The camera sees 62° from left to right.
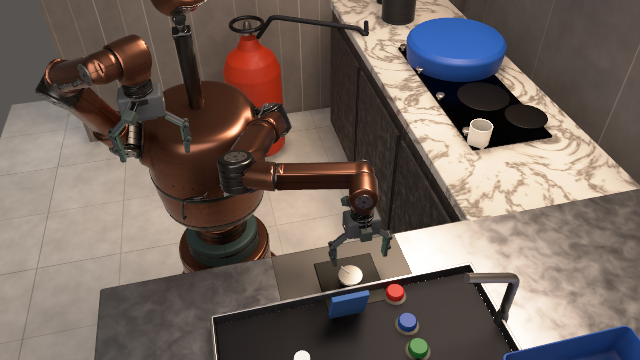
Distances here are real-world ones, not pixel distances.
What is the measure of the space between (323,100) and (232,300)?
96.00 inches

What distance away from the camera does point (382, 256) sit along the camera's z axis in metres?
1.631

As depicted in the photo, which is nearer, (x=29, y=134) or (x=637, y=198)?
(x=637, y=198)

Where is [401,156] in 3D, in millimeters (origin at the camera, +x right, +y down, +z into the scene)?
(349, -101, 2273)

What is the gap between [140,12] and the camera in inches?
120.84

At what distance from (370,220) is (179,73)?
235.7 centimetres

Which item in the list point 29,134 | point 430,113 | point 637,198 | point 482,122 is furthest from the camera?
point 29,134

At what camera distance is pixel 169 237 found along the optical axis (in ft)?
9.493

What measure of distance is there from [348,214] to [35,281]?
2.012 meters

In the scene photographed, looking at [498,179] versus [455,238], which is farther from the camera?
[498,179]

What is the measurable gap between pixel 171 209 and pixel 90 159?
1.815 metres

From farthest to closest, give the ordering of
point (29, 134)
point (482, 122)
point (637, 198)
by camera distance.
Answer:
point (29, 134)
point (482, 122)
point (637, 198)

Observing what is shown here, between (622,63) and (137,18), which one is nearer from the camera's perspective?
(622,63)

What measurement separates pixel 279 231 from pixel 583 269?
167.0 cm

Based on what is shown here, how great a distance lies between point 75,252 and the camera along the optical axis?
2.821 meters

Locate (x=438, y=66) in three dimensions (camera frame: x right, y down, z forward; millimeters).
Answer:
(523, -501, 2342)

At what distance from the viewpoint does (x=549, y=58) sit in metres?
2.747

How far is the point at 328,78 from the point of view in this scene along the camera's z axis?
365.8 centimetres

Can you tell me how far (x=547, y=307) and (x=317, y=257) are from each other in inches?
26.52

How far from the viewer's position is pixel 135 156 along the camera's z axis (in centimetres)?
172.0

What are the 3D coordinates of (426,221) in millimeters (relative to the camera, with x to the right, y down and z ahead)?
(423, 165, 2104)

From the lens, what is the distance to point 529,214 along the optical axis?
5.792ft

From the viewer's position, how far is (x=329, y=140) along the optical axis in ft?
11.573
